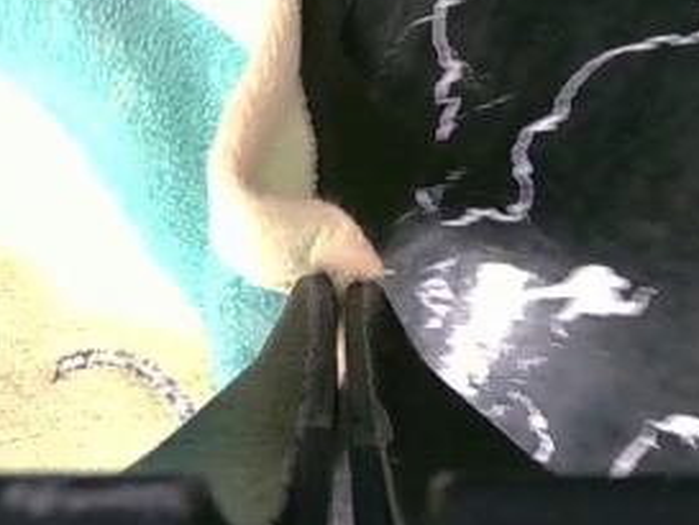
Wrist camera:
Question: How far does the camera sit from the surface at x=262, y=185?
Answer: The depth is 152 millimeters.

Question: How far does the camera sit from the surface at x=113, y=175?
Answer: The depth is 173 millimeters.

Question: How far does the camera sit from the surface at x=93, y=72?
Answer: The depth is 165 millimeters.

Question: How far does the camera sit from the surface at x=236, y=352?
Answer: The depth is 172 millimeters.

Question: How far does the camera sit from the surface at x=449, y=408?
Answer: The depth is 97 millimeters.

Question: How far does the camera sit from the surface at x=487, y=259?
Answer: The depth is 170 millimeters.

